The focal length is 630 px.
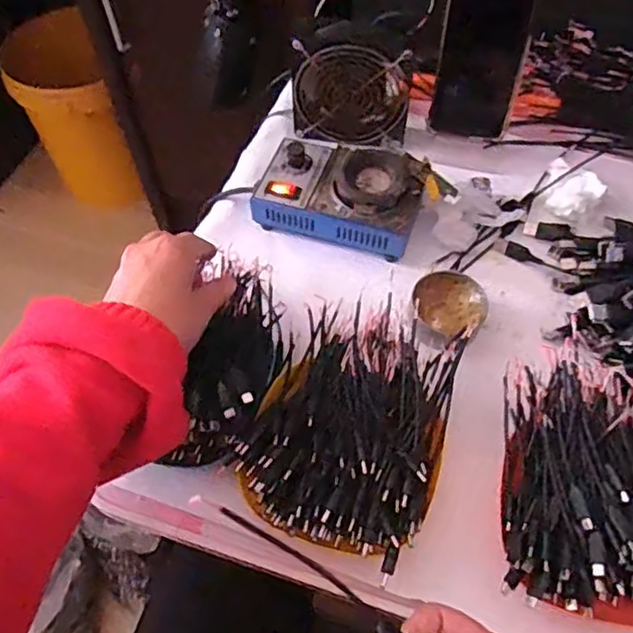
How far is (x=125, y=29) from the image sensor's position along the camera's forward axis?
0.86 m

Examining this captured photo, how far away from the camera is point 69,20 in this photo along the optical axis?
1172mm

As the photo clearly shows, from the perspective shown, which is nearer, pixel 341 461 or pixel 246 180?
pixel 341 461

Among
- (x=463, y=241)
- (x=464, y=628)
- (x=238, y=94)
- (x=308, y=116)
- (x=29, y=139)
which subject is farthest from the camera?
(x=29, y=139)

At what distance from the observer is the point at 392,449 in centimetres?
42.9

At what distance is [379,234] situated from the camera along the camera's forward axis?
56.9 centimetres

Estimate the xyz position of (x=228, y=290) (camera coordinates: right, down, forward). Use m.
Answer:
(-0.064, -0.019, 0.456)

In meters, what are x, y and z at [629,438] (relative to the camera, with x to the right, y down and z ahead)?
(0.215, 0.084, 0.431)

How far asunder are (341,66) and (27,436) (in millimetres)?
460

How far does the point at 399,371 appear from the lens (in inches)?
18.25

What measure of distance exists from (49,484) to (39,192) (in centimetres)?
124.1

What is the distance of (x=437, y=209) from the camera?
57.2cm

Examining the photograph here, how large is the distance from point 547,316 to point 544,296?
0.063 ft

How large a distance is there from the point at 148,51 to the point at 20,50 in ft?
1.44

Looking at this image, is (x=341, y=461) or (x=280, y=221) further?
(x=280, y=221)

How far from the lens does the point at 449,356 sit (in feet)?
1.58

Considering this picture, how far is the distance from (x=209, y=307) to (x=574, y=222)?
371 millimetres

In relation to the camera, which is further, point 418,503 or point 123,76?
point 123,76

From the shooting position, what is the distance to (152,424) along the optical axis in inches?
14.14

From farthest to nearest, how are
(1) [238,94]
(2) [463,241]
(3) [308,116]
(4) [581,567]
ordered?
(1) [238,94], (3) [308,116], (2) [463,241], (4) [581,567]

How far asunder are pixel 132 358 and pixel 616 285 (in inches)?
14.93

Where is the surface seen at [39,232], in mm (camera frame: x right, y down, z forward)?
(-627, -190, 1421)

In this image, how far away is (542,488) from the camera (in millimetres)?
416
